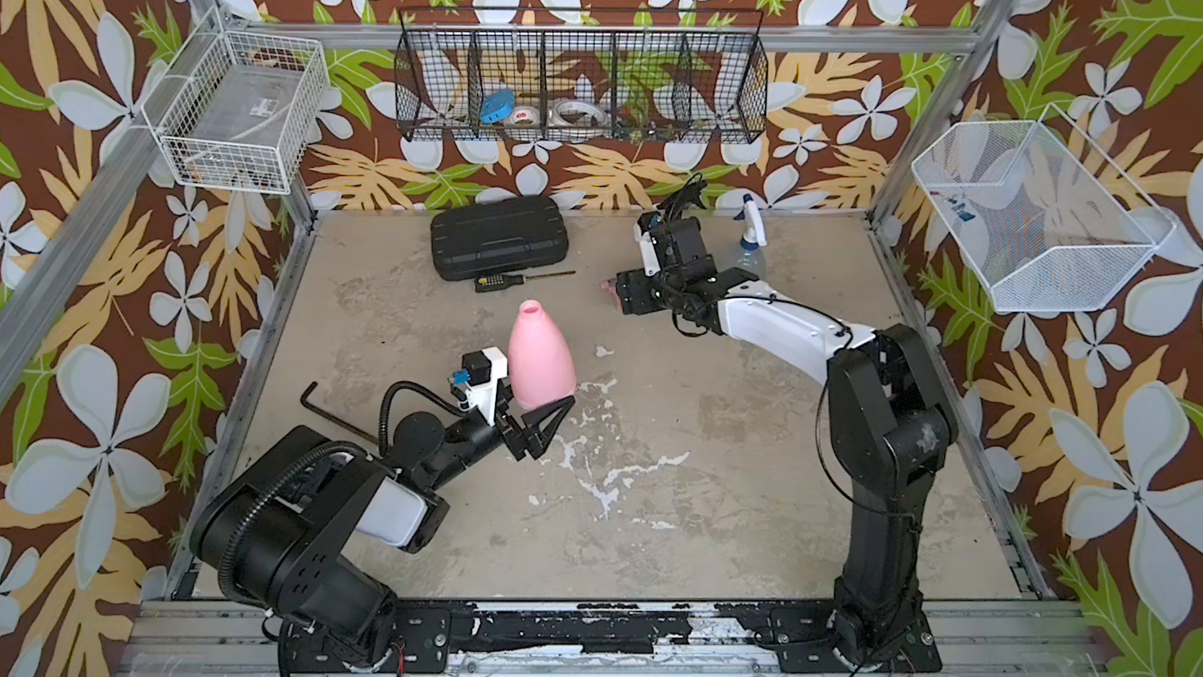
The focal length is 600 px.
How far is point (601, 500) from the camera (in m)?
0.87
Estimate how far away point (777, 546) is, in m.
0.84
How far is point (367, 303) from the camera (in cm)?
109.3
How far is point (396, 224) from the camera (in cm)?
124.6
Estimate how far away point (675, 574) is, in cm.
81.1
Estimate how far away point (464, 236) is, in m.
1.11
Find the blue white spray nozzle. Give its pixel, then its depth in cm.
(752, 217), 98.2 cm
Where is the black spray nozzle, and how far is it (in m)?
(671, 207), 1.049 m
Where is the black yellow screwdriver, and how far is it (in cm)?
(483, 282), 109.2 cm
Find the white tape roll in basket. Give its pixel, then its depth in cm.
(574, 111), 100.1 cm
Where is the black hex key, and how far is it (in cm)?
(313, 408), 95.8 cm
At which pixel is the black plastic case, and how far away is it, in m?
(476, 239), 1.102 m
